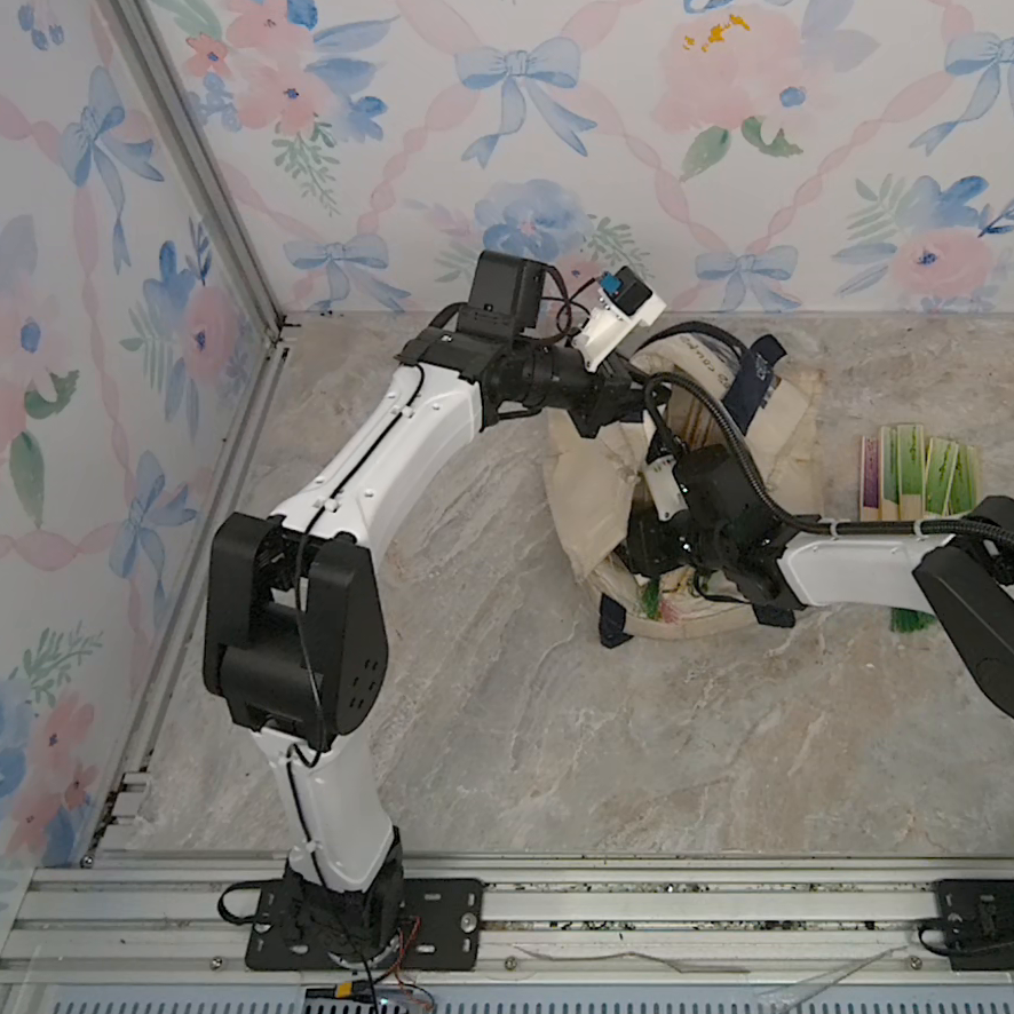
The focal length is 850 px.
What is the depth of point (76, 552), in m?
0.837
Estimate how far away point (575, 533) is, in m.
0.904
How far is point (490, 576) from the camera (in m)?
0.975
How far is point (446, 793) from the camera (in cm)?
83.2
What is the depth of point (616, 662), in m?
0.913
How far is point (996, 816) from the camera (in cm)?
82.2
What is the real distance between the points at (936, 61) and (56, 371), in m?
0.982
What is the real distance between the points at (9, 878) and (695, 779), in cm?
62.4
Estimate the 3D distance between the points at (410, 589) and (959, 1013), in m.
0.659
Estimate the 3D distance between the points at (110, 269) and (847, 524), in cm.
79.8
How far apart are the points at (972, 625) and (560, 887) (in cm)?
48.3
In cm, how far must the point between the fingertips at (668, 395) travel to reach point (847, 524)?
23.1
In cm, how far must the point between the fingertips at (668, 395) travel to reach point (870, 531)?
25.6
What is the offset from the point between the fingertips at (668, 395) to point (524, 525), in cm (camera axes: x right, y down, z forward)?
-16.4, 15.4, 18.2
